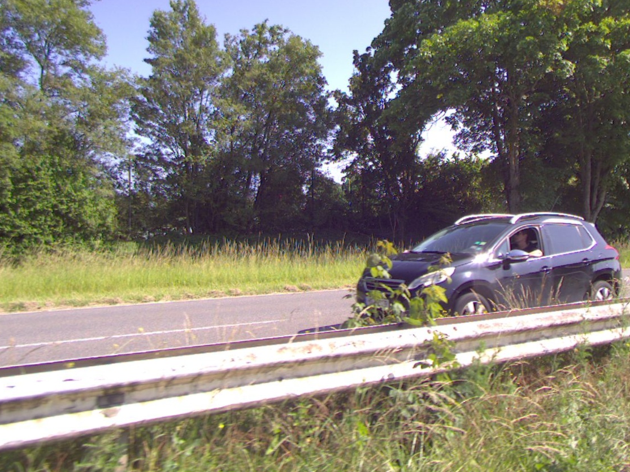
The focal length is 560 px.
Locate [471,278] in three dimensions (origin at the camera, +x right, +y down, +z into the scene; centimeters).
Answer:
(211, 55, 745)

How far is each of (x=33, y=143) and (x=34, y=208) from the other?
2.86 m

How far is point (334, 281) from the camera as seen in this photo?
47.4 feet

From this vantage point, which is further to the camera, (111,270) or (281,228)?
(281,228)

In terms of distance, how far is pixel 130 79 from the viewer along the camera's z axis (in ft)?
77.9

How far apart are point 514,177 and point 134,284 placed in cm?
1866

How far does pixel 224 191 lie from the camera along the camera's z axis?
2705 centimetres

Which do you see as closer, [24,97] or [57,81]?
[24,97]

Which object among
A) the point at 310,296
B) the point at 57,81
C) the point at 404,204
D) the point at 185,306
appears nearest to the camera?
the point at 185,306

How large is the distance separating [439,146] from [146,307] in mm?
30136

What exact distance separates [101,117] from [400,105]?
1301 centimetres

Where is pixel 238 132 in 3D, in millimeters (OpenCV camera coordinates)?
(-4147, -5431, 30278)

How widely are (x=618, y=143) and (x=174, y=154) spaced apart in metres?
21.0

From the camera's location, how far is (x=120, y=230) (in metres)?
25.4

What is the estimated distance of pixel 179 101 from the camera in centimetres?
2799

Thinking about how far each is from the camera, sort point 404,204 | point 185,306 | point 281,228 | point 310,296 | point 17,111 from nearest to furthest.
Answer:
point 185,306 → point 310,296 → point 17,111 → point 281,228 → point 404,204

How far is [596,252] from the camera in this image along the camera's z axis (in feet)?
26.1

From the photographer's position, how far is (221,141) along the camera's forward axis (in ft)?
84.7

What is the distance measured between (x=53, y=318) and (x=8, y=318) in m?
0.76

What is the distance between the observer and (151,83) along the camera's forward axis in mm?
24743

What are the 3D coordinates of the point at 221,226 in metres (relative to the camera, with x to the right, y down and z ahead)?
(-4.90, -0.48, 29.32)

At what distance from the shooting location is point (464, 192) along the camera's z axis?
1483 inches

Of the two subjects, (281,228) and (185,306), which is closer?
(185,306)
